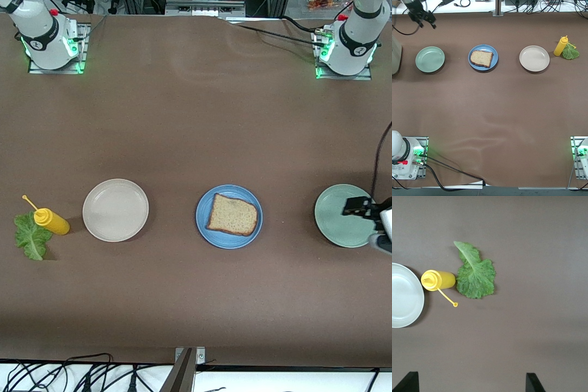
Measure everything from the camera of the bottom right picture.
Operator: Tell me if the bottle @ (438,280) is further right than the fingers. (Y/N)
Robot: N
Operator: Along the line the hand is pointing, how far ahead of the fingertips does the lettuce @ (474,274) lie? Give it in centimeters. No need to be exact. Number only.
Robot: 37
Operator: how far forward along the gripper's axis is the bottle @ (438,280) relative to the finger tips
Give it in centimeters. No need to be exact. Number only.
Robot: 26
